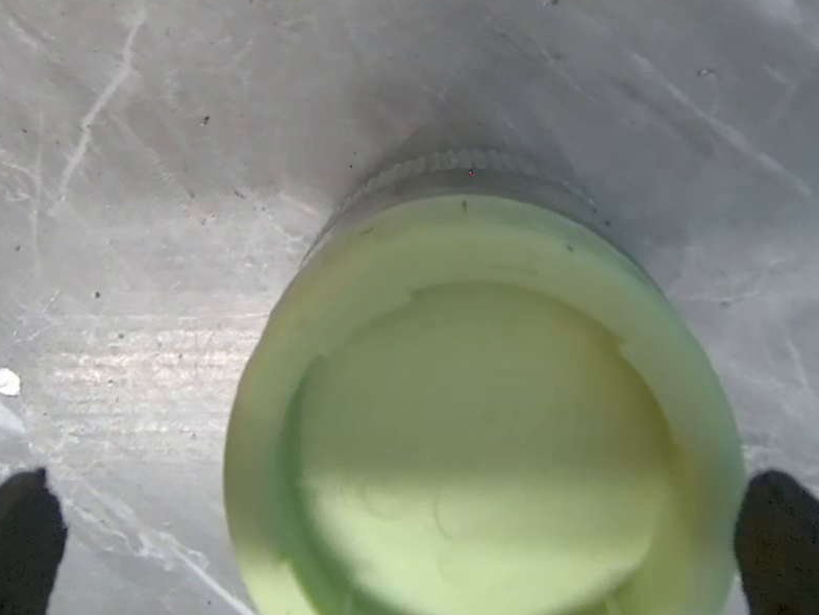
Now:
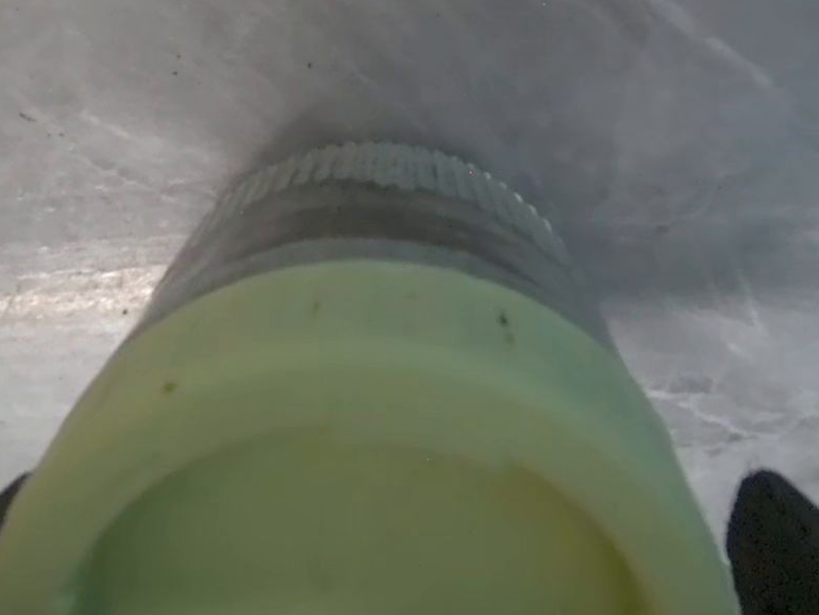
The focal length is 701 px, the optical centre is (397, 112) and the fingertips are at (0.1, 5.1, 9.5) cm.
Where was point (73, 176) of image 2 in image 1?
[268, 240]
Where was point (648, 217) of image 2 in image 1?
[714, 294]
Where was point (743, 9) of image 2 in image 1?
[786, 134]
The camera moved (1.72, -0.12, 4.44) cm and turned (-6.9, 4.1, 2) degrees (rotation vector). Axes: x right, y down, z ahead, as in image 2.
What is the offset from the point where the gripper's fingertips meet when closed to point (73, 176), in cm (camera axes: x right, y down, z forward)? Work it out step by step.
Match in image 1: (268, 240)
Lens distortion: small
Corrected for the turn = (268, 240) rotated by (6.9, -4.1, -2) degrees = (221, 161)
Parallax in x = 221 - 73 = 148 px
Pixels from centre = 221 - 397 = -176 px
Depth = (focal length * move right - pixels from centre * move ahead) / parallax = (701 * 1.72 - (-176) * 4.44) / 148 = (1205.72 - (-781.44)) / 148 = 1987.16 / 148 = 13.4 cm
Right of the camera = (x - centre x) * depth / focal length = (73 - 397) * 13.4 / 701 = -6.2 cm
Down from the camera = (y - centre y) * depth / focal length = (176 - 112) * 13.4 / 701 = 1.2 cm
From the fingertips = (right, down, depth) - fingertips = (-6.2, 1.2, 13.4) - (0.1, 5.1, 9.5) = (-6.3, -3.9, 3.9) cm
Would the fingertips close on that exact spot? no
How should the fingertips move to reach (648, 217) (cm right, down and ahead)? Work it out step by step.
Match in image 1: (714, 294)
Lens distortion: small, but non-square pixels can throw off triangulation
Depth ≈ 13.7 cm
Right of the camera ≈ 4.9 cm
Down from the camera ≈ 1.9 cm
From the fingertips = (right, down, depth) - fingertips = (4.9, 1.9, 13.7) - (0.1, 5.1, 9.5) = (4.8, -3.2, 4.2) cm
Would the fingertips close on that exact spot? no
